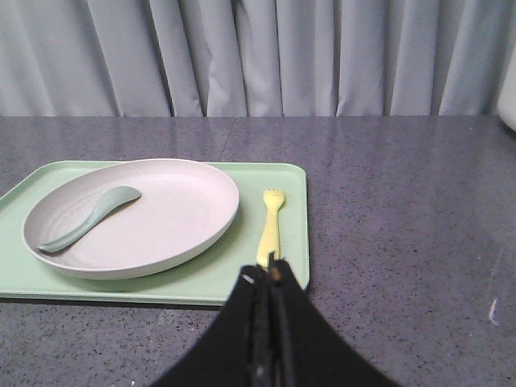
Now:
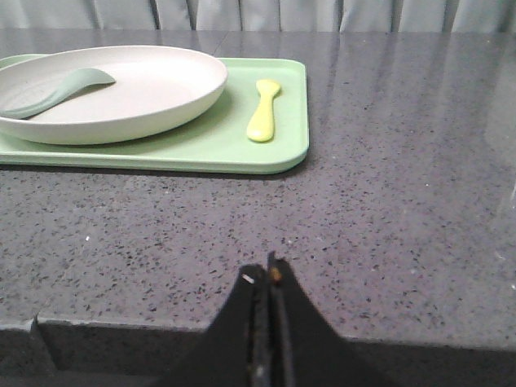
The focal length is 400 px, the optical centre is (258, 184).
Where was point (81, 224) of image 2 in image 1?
[125, 367]
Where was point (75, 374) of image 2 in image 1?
out of view
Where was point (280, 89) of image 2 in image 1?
[284, 200]
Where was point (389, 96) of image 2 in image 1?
[379, 205]
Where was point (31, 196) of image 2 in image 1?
[82, 335]
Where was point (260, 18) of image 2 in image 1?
[264, 105]
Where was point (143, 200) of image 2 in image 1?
[173, 338]
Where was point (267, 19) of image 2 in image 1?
[271, 105]
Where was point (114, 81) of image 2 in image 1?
[142, 195]
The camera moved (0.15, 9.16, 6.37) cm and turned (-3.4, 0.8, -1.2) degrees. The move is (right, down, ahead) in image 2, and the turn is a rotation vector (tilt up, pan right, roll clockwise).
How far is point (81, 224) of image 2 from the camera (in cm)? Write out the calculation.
In image 1: (125, 367)
Lens distortion: small
Corrected for the turn = (125, 367) rotated by (3.4, -0.8, 1.2) degrees = (119, 337)
Shift in y = 337 − 224 = 113 px
Pixels from centre = 337 − 184 = 153 px
Depth = (focal length × move down − pixels from centre × move ahead) ÷ shift = (400 × 9.16 − 153 × 6.37) ÷ 113 = (3664 − 974.61) ÷ 113 = 2689.39 ÷ 113 = 23.8 cm
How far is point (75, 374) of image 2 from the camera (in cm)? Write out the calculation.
In image 1: out of view, so can't triangulate
Depth by eye ≈ 19.4 cm
